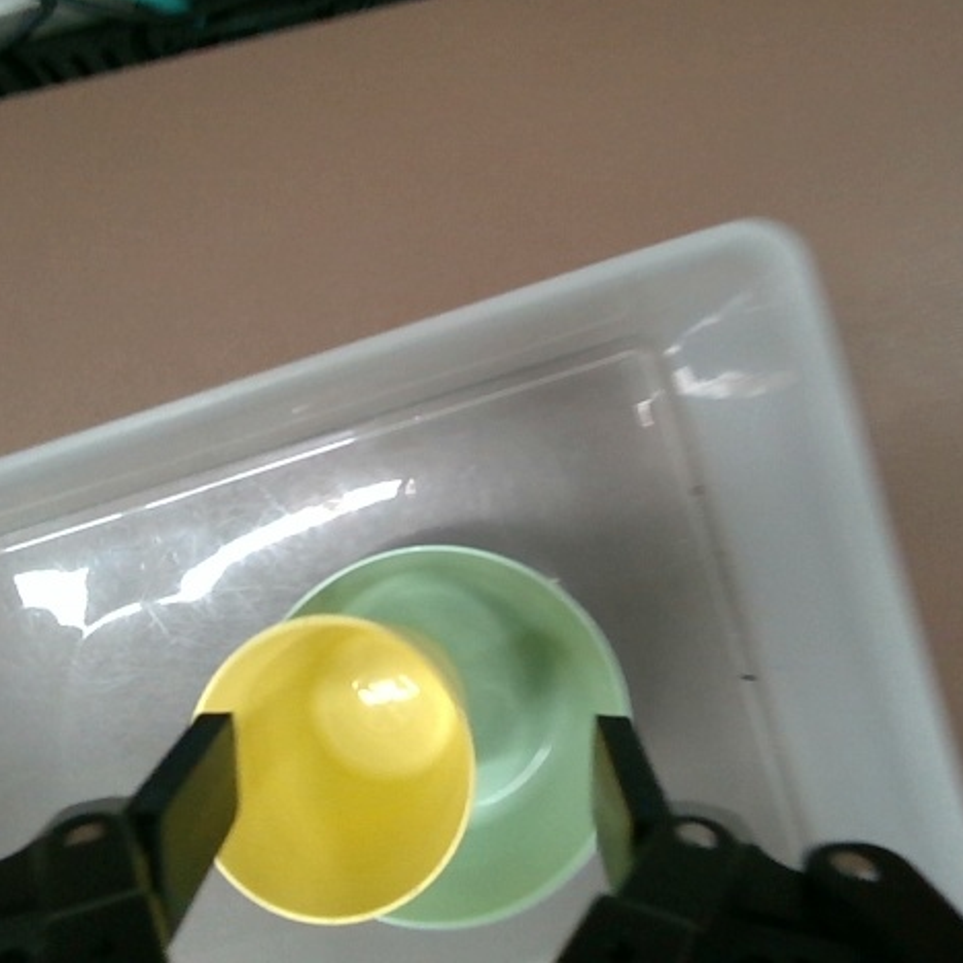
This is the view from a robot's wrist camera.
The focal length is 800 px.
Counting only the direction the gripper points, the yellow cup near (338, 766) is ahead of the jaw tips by 11 centimeters.
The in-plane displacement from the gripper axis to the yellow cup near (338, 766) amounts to 3 centimeters left and 5 centimeters down.
